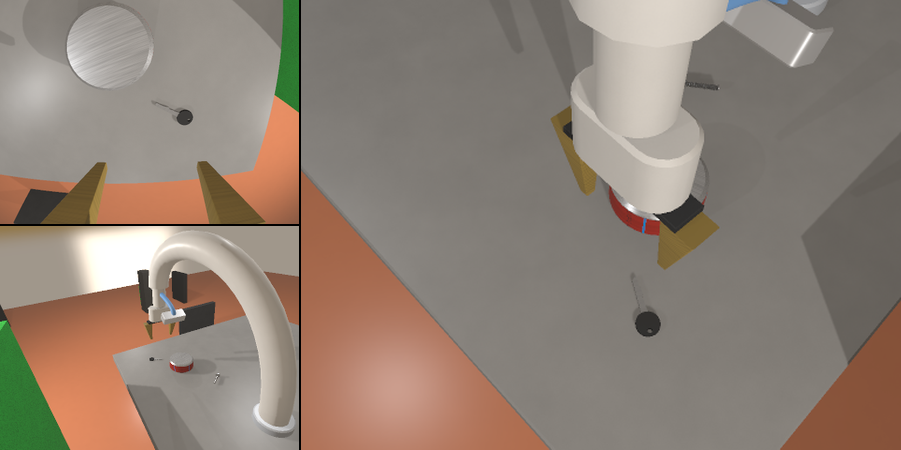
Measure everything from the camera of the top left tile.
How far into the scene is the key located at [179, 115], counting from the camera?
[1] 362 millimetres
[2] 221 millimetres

2

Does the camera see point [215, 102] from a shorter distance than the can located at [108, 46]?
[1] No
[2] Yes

1

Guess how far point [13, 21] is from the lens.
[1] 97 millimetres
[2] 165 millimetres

2

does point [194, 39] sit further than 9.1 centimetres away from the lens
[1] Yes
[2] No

1

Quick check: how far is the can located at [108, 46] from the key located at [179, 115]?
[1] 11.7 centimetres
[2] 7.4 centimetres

1

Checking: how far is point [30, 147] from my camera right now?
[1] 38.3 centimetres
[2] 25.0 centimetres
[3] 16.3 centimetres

2

